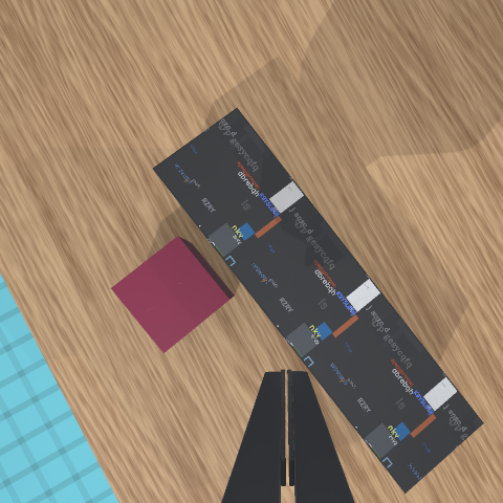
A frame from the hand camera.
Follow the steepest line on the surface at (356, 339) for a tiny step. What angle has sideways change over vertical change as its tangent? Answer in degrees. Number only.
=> 90
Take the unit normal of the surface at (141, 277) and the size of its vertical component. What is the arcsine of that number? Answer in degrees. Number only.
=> 90
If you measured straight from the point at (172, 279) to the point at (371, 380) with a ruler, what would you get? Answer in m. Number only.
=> 0.10
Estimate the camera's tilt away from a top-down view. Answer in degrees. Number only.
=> 4
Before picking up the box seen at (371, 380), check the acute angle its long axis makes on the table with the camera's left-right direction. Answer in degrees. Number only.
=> 52
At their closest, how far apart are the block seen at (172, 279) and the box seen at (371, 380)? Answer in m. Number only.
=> 0.01
